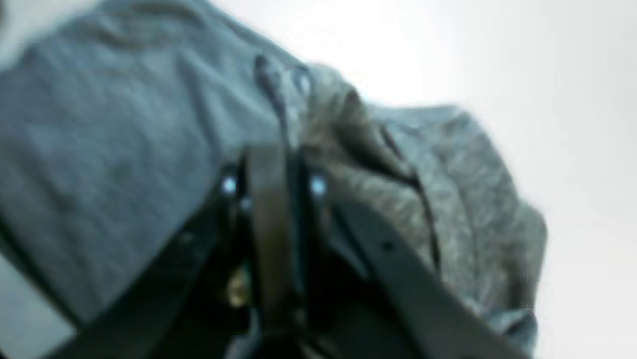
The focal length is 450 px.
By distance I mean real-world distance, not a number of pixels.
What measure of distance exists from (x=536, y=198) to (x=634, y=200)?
0.046 meters

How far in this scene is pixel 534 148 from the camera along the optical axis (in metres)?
0.239

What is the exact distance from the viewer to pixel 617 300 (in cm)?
21.7

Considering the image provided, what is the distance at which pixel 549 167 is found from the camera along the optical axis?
0.236 meters

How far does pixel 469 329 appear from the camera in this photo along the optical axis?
64mm

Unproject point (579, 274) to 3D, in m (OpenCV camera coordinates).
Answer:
(0.124, 0.046, 0.221)

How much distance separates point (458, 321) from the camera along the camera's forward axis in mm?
66

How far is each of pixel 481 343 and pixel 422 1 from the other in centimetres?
24.0

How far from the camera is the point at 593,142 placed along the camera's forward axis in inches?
9.41

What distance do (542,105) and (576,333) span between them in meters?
0.114

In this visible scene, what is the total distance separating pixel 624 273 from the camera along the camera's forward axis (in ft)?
0.722

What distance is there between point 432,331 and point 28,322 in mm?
226

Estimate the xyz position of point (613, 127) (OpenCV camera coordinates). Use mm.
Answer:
(148, -26, 241)

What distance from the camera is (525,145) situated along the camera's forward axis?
24.0 centimetres

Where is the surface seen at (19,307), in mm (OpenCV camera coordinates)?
(-151, 64, 216)

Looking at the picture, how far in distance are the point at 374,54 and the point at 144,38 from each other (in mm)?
123

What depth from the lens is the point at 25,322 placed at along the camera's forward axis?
0.214m

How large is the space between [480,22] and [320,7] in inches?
3.49
